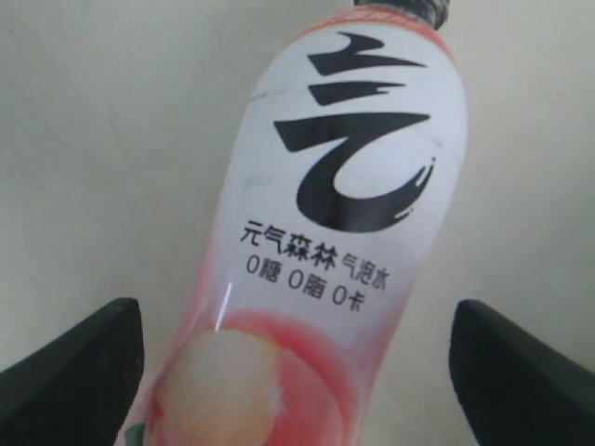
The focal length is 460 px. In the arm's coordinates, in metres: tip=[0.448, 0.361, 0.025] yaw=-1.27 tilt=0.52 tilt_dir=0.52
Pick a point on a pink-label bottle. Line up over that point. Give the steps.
Pink-label bottle: at (344, 233)
Where the gripper would land: (301, 332)
Error right in the image ≈ 0.011 m
Error up in the image ≈ 0.025 m
Image right, in the arm's axes = (cos(yaw), sin(yaw)) = (cos(-1.27), sin(-1.27)) = (0.296, -0.955)
Image up, in the arm's axes = (-sin(yaw), cos(yaw)) = (0.955, 0.296)
Move = error right × image right + error up × image up = 0.011 × (0.296, -0.955) + 0.025 × (0.955, 0.296) = (0.027, -0.003) m
Target = tip + move = (0.448, 0.361) + (0.027, -0.003) = (0.475, 0.358) m
Distance to move = √(0.027² + (-0.003)²) = 0.027 m
Lined up to begin with (within 0.02 m)? 0.027 ≥ 0.02, so no
